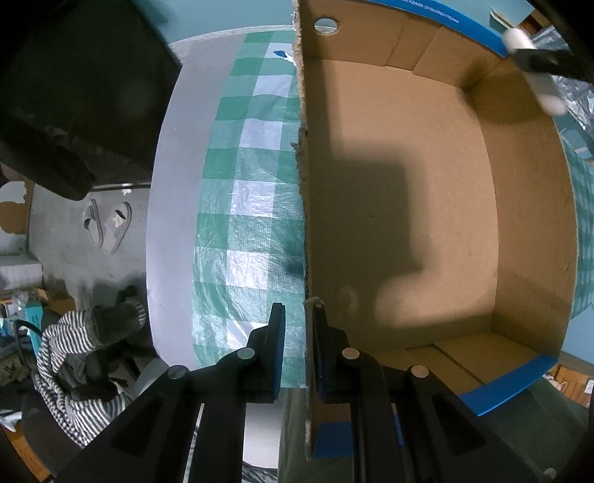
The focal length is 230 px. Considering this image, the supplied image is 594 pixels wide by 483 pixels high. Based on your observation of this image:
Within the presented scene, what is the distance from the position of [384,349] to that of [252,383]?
0.155m

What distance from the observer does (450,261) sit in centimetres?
18.0

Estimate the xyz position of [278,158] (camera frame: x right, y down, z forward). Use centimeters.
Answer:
(-1.4, -7.8, 18.3)

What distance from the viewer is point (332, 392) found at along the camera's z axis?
0.065 meters

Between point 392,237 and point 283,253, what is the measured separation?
3.69 inches

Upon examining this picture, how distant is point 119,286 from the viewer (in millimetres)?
914

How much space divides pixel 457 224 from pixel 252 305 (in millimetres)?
206

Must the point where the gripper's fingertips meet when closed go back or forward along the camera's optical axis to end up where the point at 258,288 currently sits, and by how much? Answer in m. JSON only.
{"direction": "forward", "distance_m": 0.055}

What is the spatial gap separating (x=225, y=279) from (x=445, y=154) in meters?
0.242

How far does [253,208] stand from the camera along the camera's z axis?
18.4 centimetres

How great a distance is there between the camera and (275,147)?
0.182 meters

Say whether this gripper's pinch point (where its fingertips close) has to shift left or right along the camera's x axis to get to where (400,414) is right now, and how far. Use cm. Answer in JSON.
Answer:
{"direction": "right", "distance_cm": 3.8}

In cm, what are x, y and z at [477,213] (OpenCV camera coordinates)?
(19.0, -3.7, 17.8)

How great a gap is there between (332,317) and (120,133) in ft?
2.215

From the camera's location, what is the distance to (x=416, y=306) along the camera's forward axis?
181 millimetres

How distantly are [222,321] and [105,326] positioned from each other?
71.6 centimetres

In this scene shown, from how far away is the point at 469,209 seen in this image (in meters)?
0.178

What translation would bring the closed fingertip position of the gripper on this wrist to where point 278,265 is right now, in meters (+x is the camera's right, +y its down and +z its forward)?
(-0.013, -0.022, 0.055)

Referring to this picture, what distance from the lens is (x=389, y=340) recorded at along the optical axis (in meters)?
0.182

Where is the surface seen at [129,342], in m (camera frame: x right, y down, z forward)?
(-0.860, 0.478, 0.878)

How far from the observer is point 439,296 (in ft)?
0.593

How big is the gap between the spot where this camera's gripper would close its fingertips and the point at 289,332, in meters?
0.067
